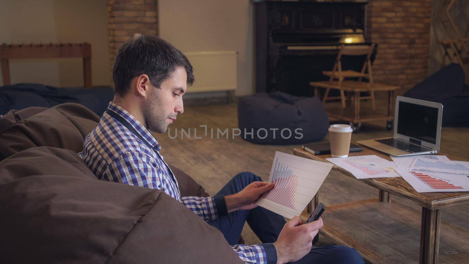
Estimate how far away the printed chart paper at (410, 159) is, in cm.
180.9
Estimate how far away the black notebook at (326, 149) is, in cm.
196.5
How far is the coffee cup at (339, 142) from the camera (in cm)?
184.6
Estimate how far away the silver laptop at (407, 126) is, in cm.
198.6
